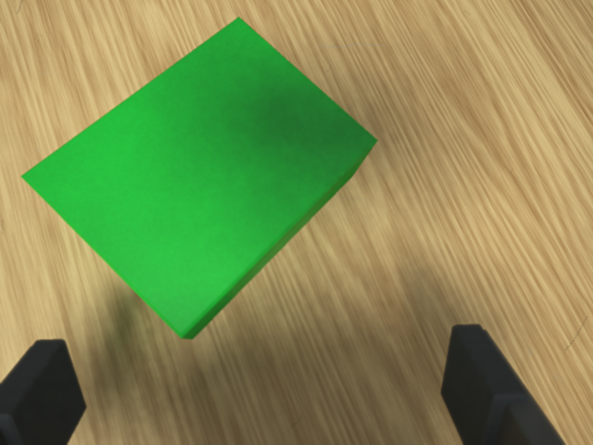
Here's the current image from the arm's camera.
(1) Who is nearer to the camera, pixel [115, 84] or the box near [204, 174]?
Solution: The box near [204, 174].
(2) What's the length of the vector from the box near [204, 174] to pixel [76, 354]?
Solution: Approx. 6.4 centimeters.
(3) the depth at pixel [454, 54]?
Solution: Approx. 16.6 centimeters.
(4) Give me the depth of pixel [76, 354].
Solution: Approx. 11.5 centimeters.
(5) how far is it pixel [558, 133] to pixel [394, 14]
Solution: Approx. 8.2 centimeters.
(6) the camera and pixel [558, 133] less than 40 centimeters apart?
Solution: Yep.
